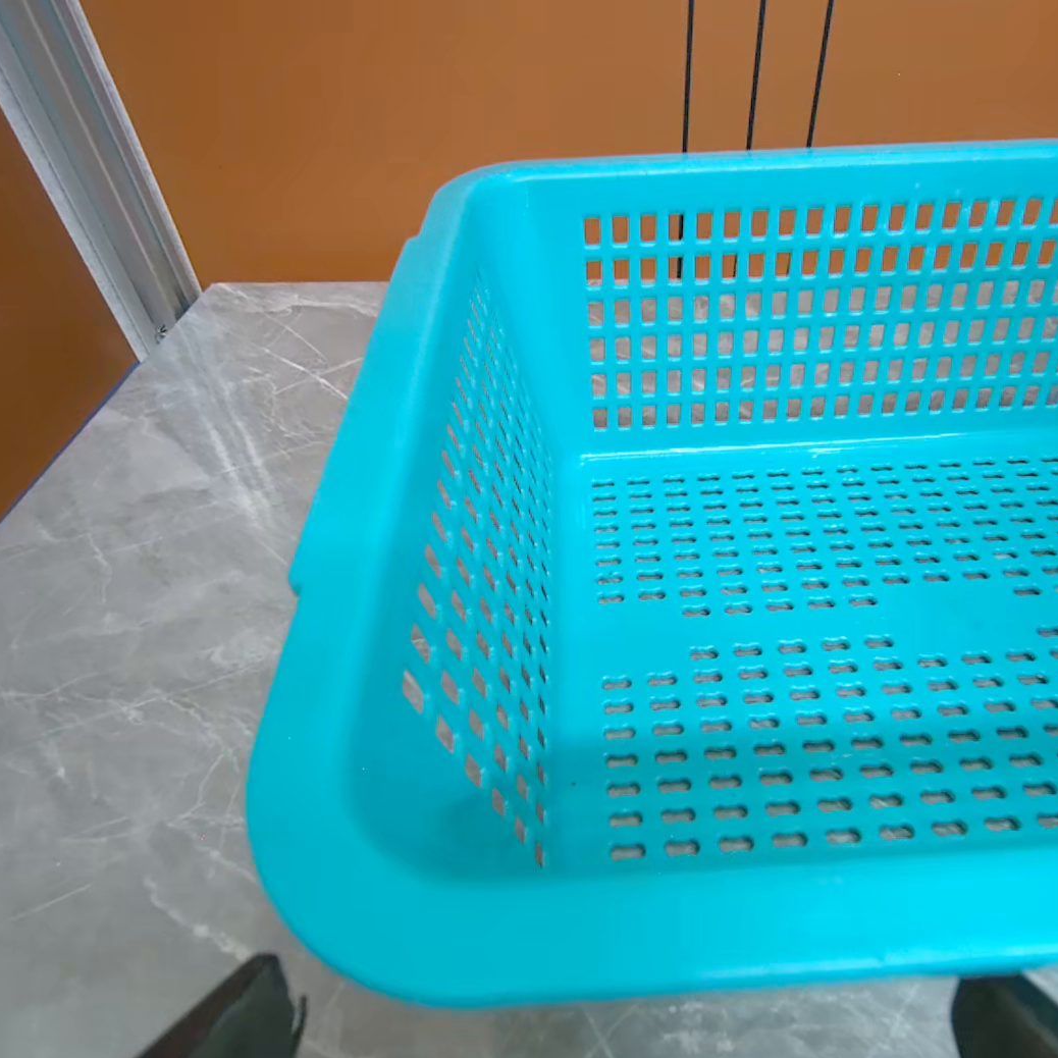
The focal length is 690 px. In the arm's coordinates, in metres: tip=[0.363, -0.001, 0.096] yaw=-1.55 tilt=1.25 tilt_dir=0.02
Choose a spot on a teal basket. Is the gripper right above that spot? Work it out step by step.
Teal basket: pixel (833, 942)
Where the gripper would land: (627, 987)
Error right in the picture ≈ 0.023 m
Error up in the picture ≈ -0.003 m
Picture right, in the arm's axes = (cos(yaw), sin(yaw)) = (cos(-1.55), sin(-1.55)) = (0.021, -1.000)
Picture up, in the arm's axes = (-sin(yaw), cos(yaw)) = (1.000, 0.021)
Move = error right × picture right + error up × picture up = 0.023 × (0.021, -1.000) + (-0.003) × (1.000, 0.021) = (-0.003, -0.023) m
New position = tip + move = (0.363, -0.001) + (-0.003, -0.023) = (0.360, -0.024) m
Length of the move = √((-0.003)² + (-0.023)²) = 0.023 m
Lined up (within 0.02 m)? 0.023 ≥ 0.02, so no
